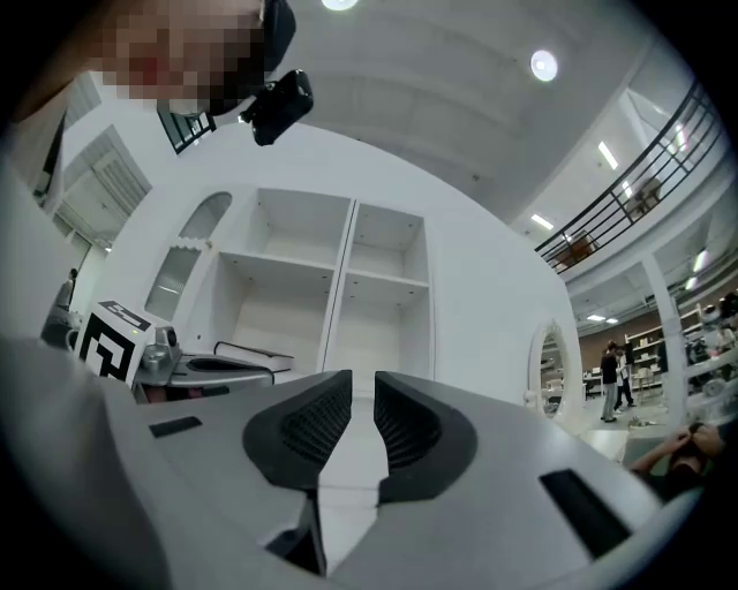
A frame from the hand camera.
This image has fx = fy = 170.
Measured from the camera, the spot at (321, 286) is 597 mm away.
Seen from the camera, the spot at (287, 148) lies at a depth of 1052 mm.
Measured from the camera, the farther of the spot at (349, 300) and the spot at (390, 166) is the spot at (390, 166).
